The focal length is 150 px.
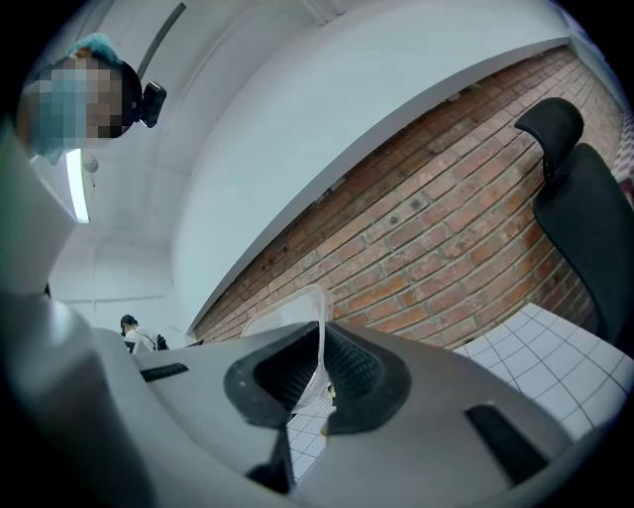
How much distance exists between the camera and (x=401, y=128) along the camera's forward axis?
1.250 ft

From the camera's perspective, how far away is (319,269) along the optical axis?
0.60m

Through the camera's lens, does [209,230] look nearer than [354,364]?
No

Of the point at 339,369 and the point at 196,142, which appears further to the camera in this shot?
the point at 196,142

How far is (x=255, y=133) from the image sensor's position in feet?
2.19

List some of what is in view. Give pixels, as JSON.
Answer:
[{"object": "black chair", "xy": [585, 219]}]

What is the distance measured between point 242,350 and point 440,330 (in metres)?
0.55

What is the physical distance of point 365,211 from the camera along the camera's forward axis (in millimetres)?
505

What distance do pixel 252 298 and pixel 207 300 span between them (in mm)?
475

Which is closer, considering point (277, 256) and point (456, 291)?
point (456, 291)

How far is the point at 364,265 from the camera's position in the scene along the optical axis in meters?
0.51

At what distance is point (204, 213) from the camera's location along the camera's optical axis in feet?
3.30

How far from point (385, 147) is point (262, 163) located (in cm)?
52.7

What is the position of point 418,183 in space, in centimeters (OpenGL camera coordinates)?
(31.7, 21.9, -40.7)

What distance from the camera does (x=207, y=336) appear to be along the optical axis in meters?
1.43

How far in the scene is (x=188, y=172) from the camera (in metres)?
1.45

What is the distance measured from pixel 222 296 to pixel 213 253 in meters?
0.44

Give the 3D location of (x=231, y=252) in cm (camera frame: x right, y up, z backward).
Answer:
(-46.5, -0.6, -72.0)
